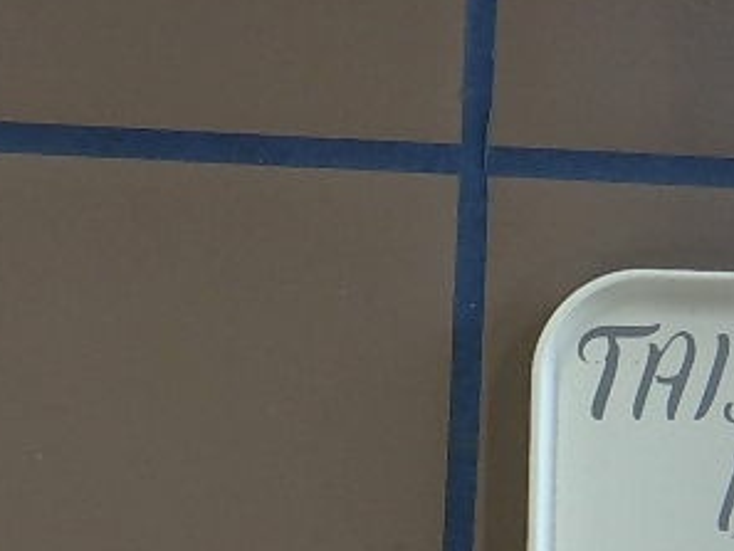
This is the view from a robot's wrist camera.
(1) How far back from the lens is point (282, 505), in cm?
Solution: 36.6 cm.
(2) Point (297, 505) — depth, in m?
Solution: 0.367 m.
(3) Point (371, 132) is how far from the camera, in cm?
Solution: 37.7 cm.
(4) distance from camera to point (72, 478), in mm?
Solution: 361 mm.
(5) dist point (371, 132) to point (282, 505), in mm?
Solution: 124 mm.
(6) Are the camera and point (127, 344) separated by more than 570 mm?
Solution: Nope.
